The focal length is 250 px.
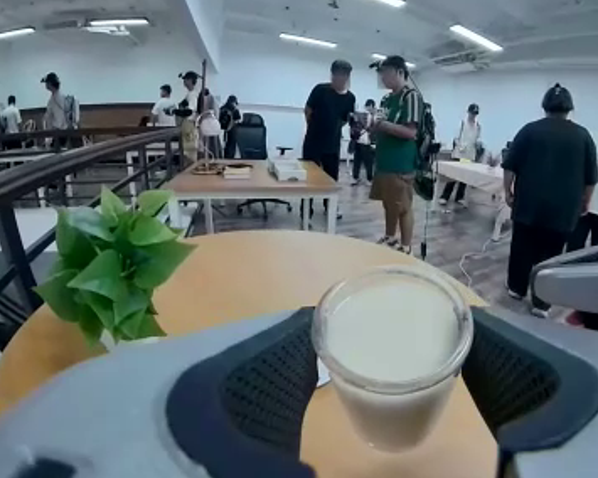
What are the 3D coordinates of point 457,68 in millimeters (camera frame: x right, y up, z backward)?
(3330, 3823, -4057)

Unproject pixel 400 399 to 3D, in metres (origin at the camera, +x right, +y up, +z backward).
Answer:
(0.030, -0.057, -0.079)

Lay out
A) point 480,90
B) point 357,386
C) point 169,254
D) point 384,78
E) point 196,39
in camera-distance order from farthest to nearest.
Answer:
point 480,90
point 196,39
point 384,78
point 169,254
point 357,386

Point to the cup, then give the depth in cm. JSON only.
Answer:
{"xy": [393, 350], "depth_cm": 8.2}

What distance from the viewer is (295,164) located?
1768 millimetres

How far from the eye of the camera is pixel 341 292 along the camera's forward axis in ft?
0.320

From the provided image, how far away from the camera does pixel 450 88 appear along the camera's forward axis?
4409mm

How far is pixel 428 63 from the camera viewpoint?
4.630 meters

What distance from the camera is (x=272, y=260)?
0.733 m

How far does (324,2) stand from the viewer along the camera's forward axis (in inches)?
138.68

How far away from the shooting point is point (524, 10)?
77.28 inches

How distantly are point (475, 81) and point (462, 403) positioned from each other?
6.452m

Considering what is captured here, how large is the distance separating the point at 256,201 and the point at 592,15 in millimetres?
6008

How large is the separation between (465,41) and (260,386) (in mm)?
6225

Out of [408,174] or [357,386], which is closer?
[357,386]

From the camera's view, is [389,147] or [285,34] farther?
[285,34]

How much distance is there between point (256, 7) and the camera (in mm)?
4025

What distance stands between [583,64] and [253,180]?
525.4cm
